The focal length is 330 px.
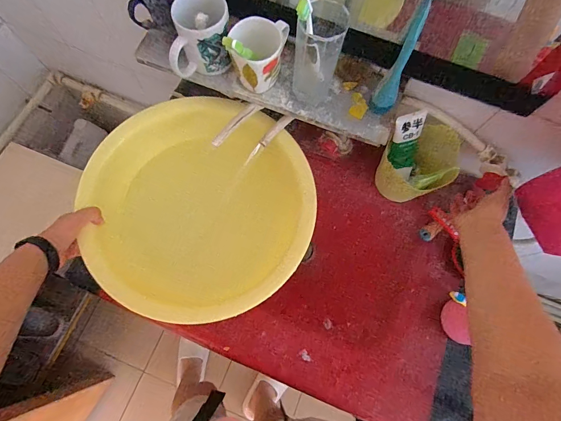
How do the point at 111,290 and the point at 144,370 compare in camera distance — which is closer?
the point at 111,290

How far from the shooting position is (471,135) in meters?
0.570

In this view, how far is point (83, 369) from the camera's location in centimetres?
117.1

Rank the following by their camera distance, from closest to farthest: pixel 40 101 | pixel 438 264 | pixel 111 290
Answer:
pixel 111 290 < pixel 438 264 < pixel 40 101

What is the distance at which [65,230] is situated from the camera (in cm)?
50.0

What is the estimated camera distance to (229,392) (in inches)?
48.94

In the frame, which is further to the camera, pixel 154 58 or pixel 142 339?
pixel 142 339

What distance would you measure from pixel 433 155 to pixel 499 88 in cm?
13.9

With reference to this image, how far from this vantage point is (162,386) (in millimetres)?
1261

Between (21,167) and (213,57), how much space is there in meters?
0.892

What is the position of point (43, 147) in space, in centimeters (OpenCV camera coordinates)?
(-77.6, -20.8, 106.5)

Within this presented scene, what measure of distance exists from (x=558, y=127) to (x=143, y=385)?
1439mm

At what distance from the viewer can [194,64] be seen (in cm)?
52.7

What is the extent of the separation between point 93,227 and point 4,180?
731 mm

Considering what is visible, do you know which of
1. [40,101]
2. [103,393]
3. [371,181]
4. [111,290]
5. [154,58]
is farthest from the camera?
[103,393]

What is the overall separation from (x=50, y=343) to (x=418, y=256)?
113.9 centimetres

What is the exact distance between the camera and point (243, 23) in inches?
17.85

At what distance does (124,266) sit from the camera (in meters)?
0.537

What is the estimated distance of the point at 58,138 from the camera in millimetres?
1094

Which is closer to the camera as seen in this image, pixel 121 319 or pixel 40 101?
pixel 40 101

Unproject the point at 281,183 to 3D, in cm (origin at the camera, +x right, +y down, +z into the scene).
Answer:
(0.3, -4.9, 57.4)

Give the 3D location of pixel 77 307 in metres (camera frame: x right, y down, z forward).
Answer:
(-0.687, 0.327, 1.117)

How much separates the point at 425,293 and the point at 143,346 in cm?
109.0
